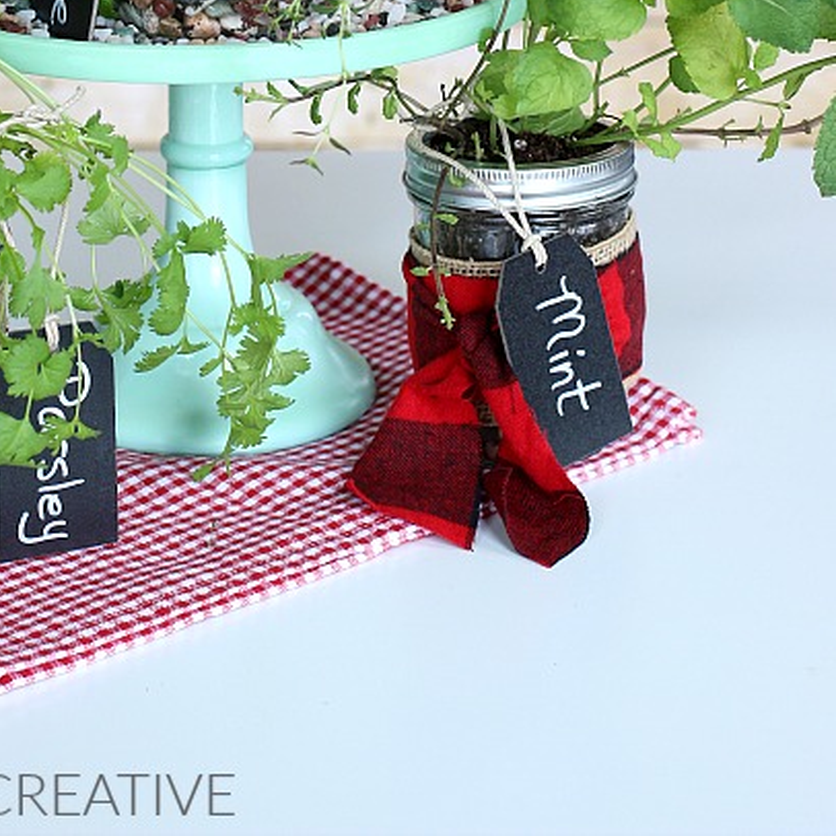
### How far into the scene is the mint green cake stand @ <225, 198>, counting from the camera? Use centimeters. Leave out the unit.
155.3

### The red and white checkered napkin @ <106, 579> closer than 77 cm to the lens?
Nope.

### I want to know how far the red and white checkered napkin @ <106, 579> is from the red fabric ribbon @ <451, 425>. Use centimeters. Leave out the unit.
15.7

